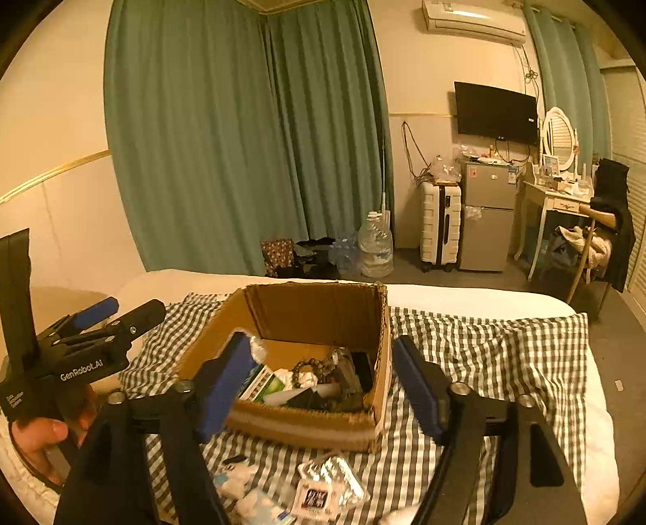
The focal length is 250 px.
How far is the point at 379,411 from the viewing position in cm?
22.6

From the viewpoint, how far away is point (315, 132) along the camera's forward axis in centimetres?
195.7

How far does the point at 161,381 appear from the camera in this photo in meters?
0.369

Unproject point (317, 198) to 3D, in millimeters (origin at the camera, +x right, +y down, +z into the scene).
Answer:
(-52, -584, 2244)

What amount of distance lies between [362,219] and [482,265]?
1096mm

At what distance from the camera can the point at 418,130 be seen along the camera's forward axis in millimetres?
1665

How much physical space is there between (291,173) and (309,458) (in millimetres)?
2165

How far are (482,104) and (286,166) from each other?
172.9 centimetres

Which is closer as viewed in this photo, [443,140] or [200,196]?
[200,196]

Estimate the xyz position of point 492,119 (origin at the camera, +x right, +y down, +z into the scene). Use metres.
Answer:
(1.269, -1.086, 1.339)

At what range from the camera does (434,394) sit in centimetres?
7.9

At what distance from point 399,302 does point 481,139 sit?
1742 mm

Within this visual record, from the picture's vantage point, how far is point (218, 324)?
38.1 centimetres

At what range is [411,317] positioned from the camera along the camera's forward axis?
0.479m

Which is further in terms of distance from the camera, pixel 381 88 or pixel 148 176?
pixel 381 88

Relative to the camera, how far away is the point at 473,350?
0.374m

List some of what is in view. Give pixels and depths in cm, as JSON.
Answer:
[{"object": "foil blister pack", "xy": [331, 478], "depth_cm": 24.2}]
